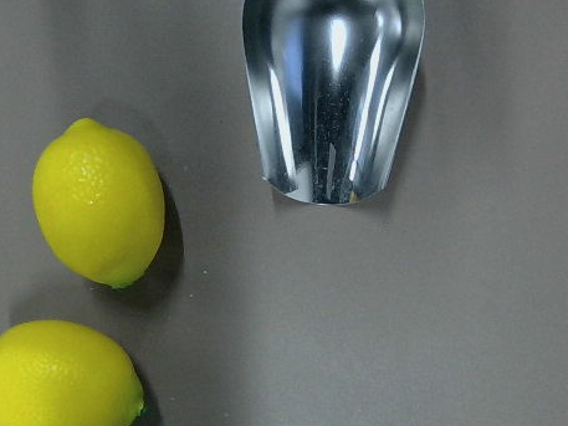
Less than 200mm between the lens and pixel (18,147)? Nope.
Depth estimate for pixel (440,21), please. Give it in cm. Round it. The camera is separated from pixel (440,21) by 34cm.
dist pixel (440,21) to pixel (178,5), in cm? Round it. From pixel (440,21) to pixel (178,5) it is 16cm.
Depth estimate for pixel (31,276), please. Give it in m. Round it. Pixel (31,276) appears at a camera distance of 0.37m.
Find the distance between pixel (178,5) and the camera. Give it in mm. The depth of pixel (178,5) is 352mm.
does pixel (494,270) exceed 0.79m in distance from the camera Nope.
